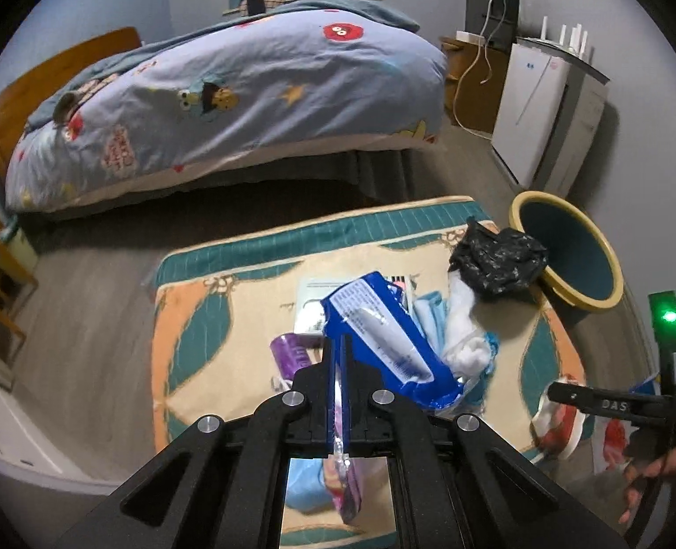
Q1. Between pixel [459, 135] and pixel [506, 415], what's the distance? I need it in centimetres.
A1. roughly 132.3cm

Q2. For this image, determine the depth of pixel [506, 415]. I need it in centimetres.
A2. roughly 21.7cm

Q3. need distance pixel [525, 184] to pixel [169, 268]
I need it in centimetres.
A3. roughly 107.6cm

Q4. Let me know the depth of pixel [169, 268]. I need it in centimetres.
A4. roughly 34.4cm

